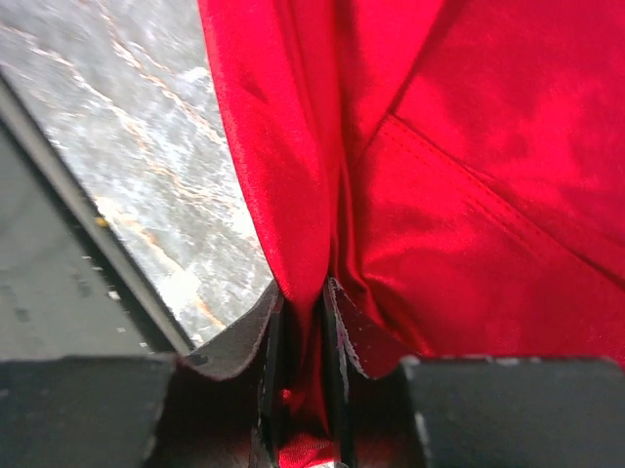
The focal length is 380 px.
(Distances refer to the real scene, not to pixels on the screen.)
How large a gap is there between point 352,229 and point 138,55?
0.129 m

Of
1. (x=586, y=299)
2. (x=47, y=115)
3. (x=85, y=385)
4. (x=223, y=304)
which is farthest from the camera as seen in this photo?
(x=47, y=115)

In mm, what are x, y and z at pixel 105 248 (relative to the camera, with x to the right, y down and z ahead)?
(-105, 7, 195)

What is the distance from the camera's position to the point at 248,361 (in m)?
0.075

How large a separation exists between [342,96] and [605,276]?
4.13 inches

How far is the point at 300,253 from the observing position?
0.422 ft

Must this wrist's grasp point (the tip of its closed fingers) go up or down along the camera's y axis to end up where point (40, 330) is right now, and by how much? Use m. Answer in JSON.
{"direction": "down", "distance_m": 0.033}

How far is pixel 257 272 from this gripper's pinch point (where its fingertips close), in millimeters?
29

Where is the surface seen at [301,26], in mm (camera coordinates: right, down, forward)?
(-3, -74, 134)

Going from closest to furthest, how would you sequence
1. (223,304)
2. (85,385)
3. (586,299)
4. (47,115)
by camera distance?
(85,385)
(586,299)
(223,304)
(47,115)

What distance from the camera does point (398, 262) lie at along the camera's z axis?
0.450ft

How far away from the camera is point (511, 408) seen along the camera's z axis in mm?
31

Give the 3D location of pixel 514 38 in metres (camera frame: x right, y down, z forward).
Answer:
(0.066, -0.064, 0.122)

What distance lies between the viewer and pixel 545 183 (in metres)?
0.124

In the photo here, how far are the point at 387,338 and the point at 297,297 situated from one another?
4.4 cm

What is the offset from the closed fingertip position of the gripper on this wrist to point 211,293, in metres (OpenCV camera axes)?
(-0.044, 0.007, 0.028)

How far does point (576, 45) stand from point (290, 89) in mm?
90

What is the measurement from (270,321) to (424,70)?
99mm

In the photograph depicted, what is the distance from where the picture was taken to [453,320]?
0.134 meters

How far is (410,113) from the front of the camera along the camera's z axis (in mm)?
136

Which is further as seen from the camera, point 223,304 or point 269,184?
point 223,304

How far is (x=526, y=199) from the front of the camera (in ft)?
0.411

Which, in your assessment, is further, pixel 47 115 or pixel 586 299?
pixel 47 115

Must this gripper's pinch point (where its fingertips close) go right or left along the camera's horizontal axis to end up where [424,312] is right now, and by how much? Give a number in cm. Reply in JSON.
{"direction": "right", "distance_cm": 4.2}

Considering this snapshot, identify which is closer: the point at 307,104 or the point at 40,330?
the point at 307,104

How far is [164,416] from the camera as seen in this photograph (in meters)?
0.040

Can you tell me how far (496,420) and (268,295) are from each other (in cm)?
9.8
